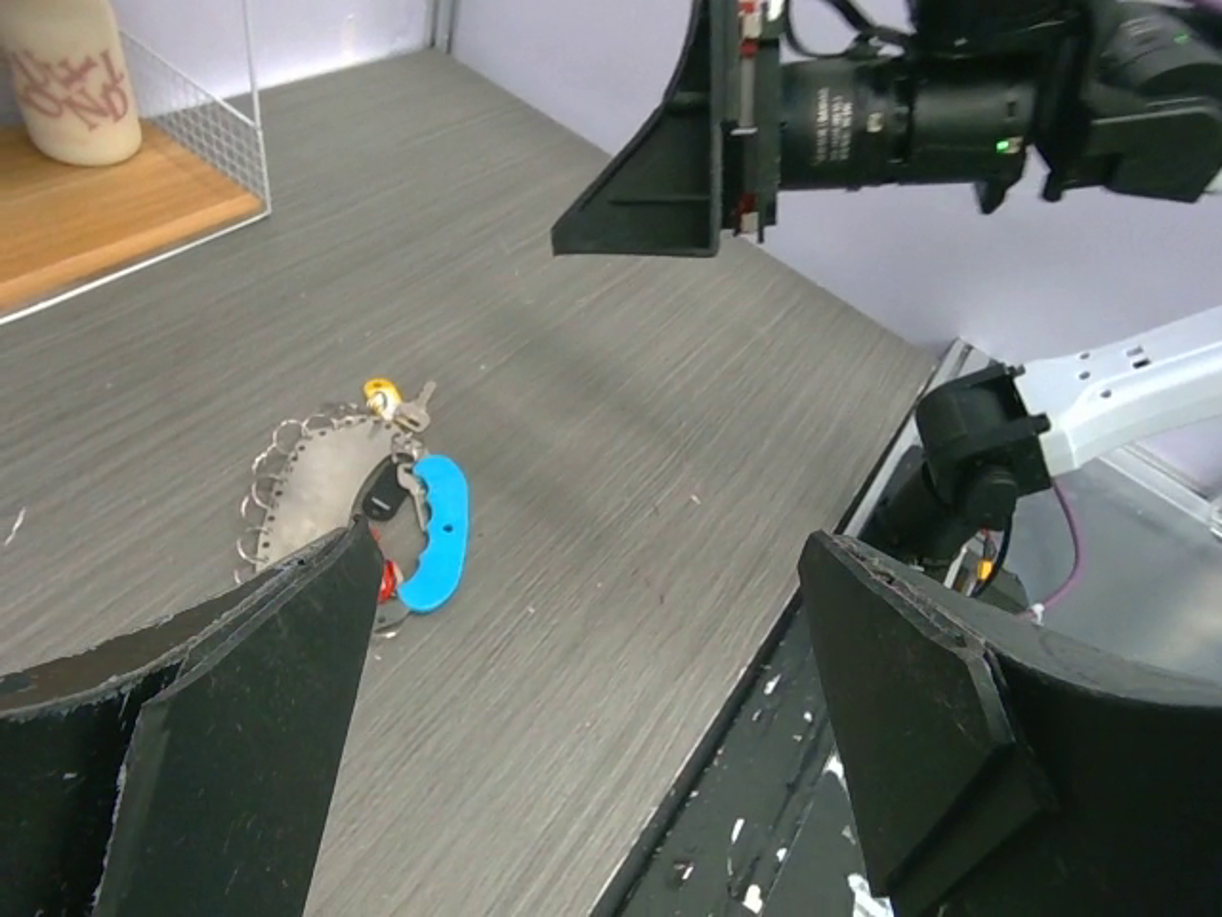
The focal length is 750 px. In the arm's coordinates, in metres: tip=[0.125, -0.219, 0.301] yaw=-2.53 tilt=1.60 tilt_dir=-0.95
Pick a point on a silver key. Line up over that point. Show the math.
Silver key: at (413, 419)
Going straight down, the gripper lands at: (454, 886)
Offset right in the picture ≈ -0.066 m
Offset up in the picture ≈ 0.291 m
Picture right, in the arm's axes = (cos(yaw), sin(yaw)) = (cos(-2.53), sin(-2.53)) = (-0.819, -0.574)
Picture up, in the arm's axes = (-sin(yaw), cos(yaw)) = (0.574, -0.819)
Move = offset right · picture right + offset up · picture up = -0.066 · (-0.819, -0.574) + 0.291 · (0.574, -0.819) = (0.221, -0.200) m
Target = tip + move = (0.125, -0.219) + (0.221, -0.200) = (0.346, -0.419) m
Distance to move = √(0.221² + (-0.200)²) = 0.298 m
Lined up already (within 0.02 m)? 0.298 ≥ 0.02, so no
